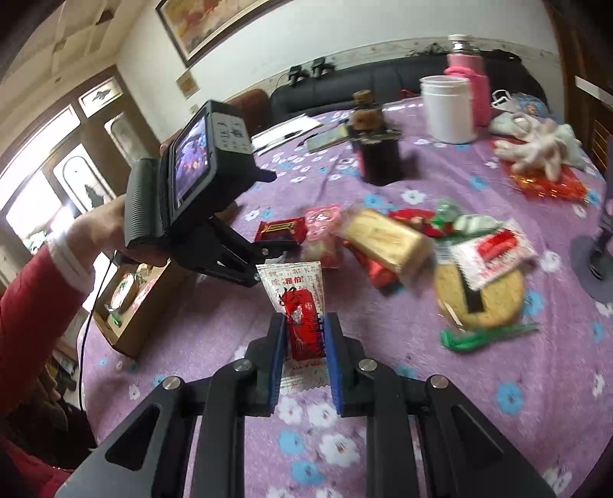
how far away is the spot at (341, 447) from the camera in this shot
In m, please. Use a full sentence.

The distance between the lens and the spot at (341, 447) is 0.113 metres.

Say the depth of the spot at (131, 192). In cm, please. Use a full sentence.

In this image, the depth of the spot at (131, 192) is roughly 14.9 centimetres.

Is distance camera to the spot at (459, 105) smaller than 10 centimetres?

no

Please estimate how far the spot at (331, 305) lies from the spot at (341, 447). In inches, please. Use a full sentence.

In the real scene, the spot at (331, 305) and the spot at (341, 447) are separated by 4.5 inches, point to point.

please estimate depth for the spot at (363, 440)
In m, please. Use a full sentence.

Seen from the camera, the spot at (363, 440) lies at a depth of 0.112 metres.

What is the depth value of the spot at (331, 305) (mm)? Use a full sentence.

Looking through the camera, the spot at (331, 305) is about 194 millimetres away.

